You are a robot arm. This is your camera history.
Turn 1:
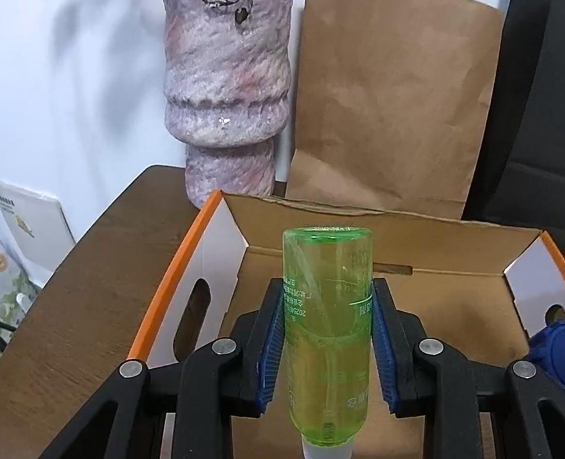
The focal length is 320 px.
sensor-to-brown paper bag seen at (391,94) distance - 0.265 m
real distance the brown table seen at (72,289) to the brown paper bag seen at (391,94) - 0.361 m
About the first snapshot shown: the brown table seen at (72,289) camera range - 0.256 m
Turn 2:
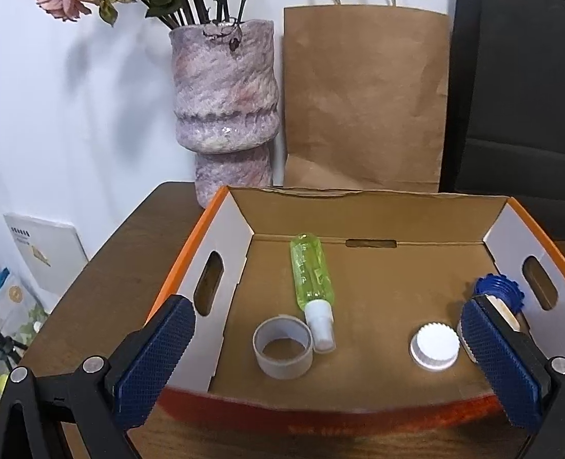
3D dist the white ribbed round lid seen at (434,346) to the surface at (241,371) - 0.147 m
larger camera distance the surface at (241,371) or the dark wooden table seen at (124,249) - the dark wooden table seen at (124,249)
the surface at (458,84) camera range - 0.291 m
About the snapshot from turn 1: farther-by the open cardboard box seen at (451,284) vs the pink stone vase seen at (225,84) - 0.039 m
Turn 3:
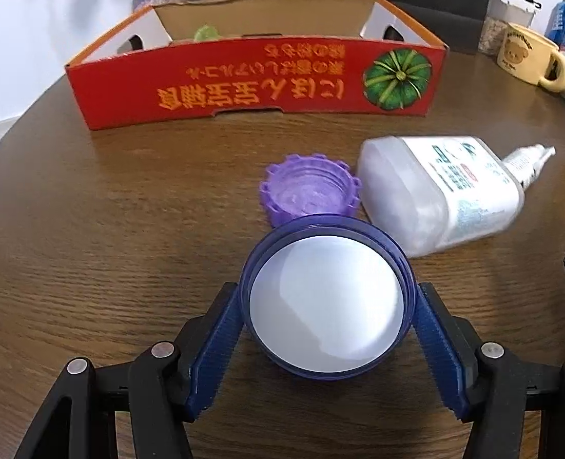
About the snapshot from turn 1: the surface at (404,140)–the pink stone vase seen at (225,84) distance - 0.175 m
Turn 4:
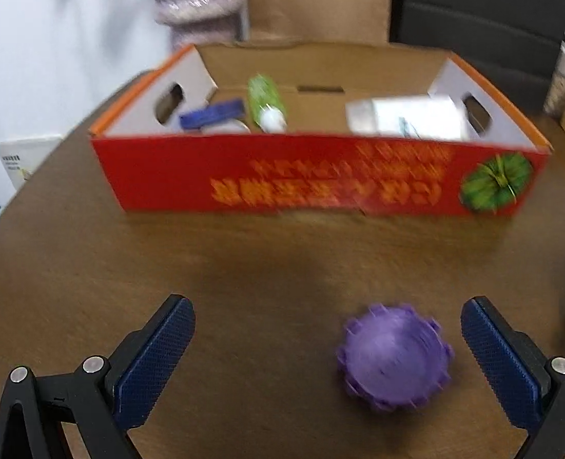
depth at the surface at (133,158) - 0.187 m
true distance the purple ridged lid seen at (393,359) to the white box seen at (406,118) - 0.145 m
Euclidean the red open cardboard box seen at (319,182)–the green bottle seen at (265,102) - 0.135 m
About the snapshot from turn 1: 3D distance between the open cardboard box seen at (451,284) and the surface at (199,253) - 0.233 m
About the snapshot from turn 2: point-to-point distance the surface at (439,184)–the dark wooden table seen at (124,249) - 0.398 m
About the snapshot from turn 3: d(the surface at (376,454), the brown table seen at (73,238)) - 0.206 m
